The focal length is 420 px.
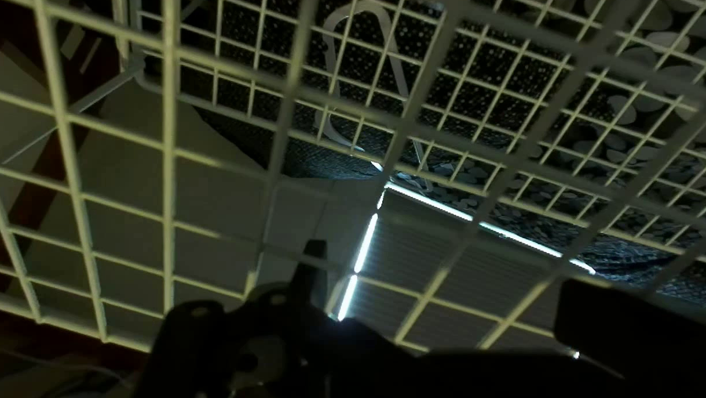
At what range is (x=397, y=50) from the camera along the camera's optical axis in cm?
38.2

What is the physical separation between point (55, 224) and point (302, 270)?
1.098 m

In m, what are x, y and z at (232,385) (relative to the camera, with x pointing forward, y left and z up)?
(0.111, 0.031, -0.049)

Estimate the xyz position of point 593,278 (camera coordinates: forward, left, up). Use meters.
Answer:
(0.132, -0.075, -0.025)

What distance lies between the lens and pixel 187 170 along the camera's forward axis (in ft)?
3.378

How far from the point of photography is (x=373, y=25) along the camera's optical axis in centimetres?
37.6

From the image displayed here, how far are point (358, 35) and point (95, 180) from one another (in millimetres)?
890

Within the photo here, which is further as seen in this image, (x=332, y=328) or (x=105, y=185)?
(x=105, y=185)

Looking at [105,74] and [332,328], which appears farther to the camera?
[105,74]

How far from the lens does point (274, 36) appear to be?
43.2 cm

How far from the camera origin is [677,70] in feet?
1.057

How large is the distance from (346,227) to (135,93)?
24.23 inches

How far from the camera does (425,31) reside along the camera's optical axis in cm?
36.3

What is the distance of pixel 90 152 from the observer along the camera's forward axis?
3.377ft

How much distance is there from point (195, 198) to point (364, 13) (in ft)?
2.570

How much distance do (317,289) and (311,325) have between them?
0.114ft

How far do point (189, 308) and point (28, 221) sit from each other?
109.4cm

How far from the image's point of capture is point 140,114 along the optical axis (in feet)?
3.478

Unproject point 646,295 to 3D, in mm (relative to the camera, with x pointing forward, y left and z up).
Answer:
(117, -82, -27)

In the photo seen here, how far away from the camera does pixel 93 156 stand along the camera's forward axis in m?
1.029
